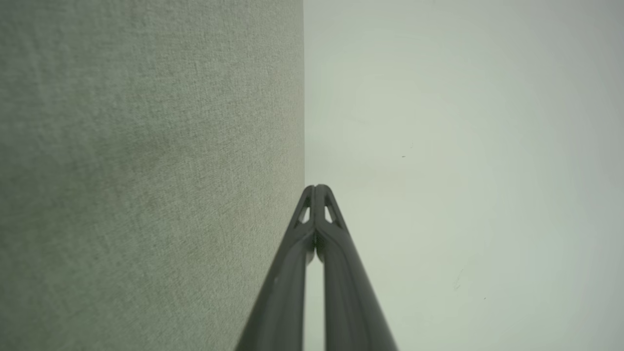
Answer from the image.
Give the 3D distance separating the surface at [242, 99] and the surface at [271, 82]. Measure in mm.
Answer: 60 mm.
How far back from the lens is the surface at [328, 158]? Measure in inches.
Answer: 24.5 in.
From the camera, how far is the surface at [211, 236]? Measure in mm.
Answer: 158 mm.
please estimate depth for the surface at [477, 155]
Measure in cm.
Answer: 57.9 cm.
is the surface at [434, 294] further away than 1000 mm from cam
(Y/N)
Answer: N.
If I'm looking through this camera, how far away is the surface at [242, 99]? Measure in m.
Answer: 0.168 m.
